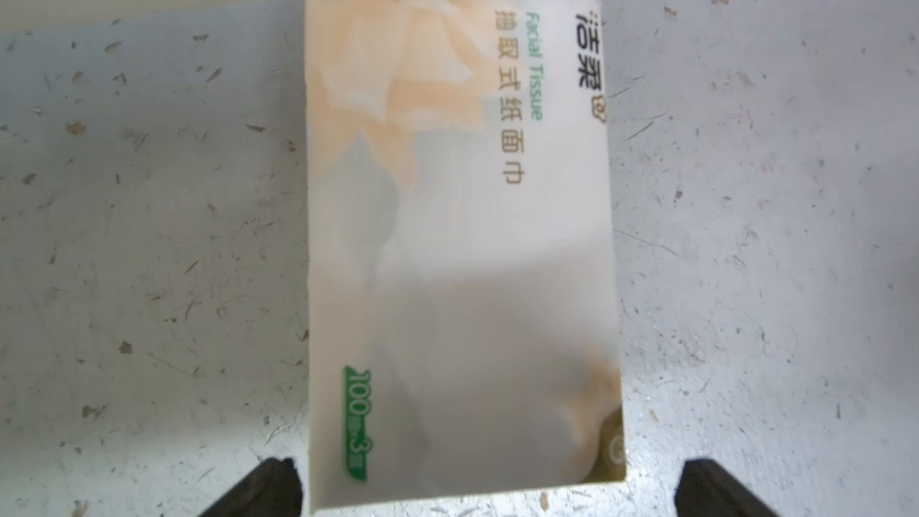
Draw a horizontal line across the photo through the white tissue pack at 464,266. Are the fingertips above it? no
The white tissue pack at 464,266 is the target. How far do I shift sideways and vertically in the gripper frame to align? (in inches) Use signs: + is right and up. [-0.3, 1.5]
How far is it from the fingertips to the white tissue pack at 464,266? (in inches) 1.9
